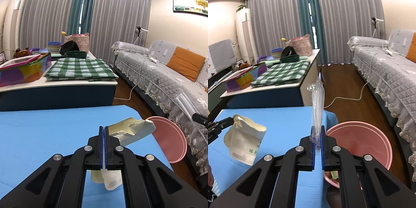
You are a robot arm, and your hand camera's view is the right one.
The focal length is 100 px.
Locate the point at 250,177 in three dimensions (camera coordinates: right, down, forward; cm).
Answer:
(-4.2, 4.9, 4.5)

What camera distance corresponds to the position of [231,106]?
0.495 m

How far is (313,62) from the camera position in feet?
2.235

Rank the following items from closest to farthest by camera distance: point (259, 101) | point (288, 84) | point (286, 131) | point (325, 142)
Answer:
point (325, 142)
point (286, 131)
point (288, 84)
point (259, 101)

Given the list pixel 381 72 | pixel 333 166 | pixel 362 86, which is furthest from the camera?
pixel 362 86

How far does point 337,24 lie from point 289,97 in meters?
1.971

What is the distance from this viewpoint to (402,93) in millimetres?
373

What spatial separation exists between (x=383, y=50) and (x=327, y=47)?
122.0cm

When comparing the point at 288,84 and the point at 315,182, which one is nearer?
the point at 315,182

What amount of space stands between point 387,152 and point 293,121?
34.2 centimetres

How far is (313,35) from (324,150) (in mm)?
2176

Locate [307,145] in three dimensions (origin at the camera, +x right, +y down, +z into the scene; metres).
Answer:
(-0.005, 0.038, 0.087)

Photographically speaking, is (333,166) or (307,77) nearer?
(333,166)

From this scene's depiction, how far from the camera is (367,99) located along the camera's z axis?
0.862 meters

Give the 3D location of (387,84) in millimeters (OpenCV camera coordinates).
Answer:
(496, -134, 528)

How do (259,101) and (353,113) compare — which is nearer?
(259,101)

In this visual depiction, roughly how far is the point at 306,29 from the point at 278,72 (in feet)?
5.668

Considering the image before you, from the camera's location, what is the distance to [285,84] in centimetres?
38.1

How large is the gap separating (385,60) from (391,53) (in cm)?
36.3

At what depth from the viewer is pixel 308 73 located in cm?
51.2

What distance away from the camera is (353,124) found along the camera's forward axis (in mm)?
350

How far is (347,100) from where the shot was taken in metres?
0.896

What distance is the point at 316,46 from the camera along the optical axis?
1.868 metres
